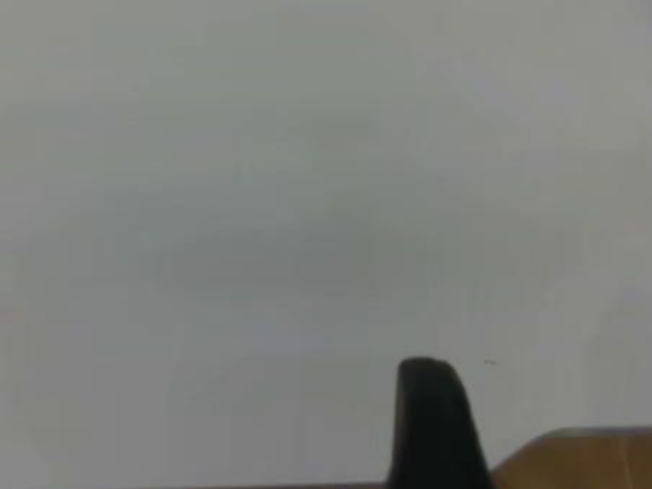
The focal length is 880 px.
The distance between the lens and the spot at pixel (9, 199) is 49.4 cm.
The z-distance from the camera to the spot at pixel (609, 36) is 54.6 cm.
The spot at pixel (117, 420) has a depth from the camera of 44.7 cm.
